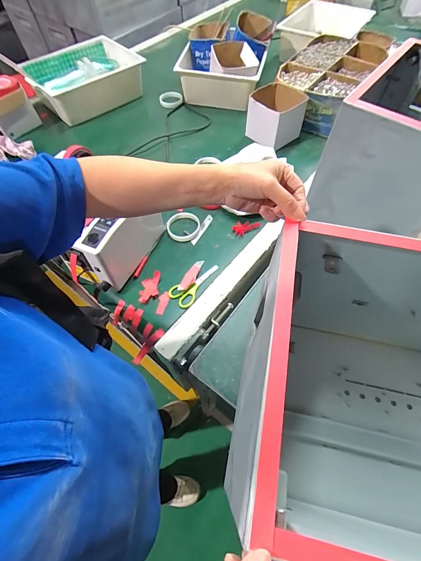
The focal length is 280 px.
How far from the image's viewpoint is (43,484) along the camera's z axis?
0.20 m

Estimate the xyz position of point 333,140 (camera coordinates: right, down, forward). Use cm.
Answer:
(21.9, -25.1, 50.7)

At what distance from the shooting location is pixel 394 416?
509mm

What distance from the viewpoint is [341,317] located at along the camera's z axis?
518mm

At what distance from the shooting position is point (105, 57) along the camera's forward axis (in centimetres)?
104.3

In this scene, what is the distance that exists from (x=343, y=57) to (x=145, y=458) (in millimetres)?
1250

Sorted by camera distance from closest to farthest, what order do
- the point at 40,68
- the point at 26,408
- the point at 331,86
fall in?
the point at 26,408, the point at 331,86, the point at 40,68

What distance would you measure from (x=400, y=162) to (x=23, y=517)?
24.07 inches

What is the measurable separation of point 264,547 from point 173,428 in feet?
3.53

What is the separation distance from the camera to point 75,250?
543 mm

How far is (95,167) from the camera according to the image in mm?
331

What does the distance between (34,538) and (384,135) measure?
61.3 cm

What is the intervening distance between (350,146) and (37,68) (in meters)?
1.11

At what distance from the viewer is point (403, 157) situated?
1.476ft

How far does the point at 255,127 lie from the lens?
2.852 feet

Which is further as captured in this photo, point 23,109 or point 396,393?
point 23,109

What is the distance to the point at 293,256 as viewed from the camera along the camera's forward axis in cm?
30.1

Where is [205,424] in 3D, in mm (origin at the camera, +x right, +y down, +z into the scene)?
(-19, 590, 1160)

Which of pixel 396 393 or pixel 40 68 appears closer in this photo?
pixel 396 393

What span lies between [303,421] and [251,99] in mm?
823

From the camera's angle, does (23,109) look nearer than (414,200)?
No

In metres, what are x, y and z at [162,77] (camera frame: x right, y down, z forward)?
(-0.178, -0.754, 1.055)

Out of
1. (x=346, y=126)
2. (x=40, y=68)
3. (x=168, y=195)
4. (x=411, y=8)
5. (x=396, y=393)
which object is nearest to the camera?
(x=168, y=195)
